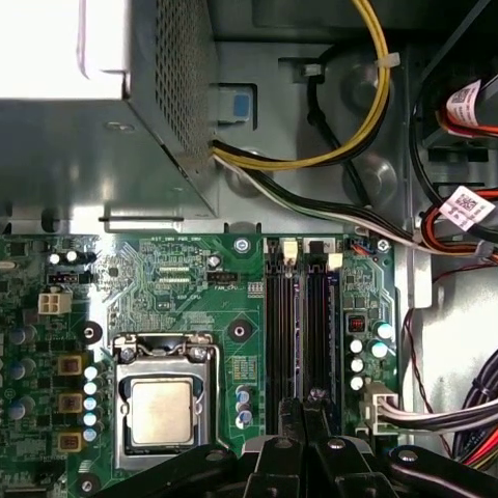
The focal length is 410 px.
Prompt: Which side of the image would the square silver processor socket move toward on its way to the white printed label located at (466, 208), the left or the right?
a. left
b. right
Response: b.

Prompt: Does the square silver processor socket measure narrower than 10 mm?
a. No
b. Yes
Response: a.

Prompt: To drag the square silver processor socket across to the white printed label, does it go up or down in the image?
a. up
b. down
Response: a.

